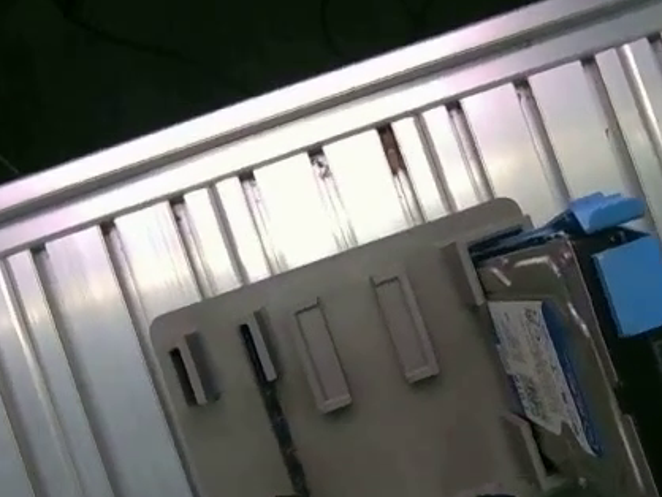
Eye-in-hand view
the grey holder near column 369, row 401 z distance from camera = 12.8 inches.
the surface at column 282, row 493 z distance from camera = 12.7 inches.
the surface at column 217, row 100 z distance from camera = 47.5 inches.
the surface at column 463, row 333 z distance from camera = 12.9 inches.
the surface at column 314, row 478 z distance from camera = 12.8 inches.
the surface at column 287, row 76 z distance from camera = 47.5 inches.
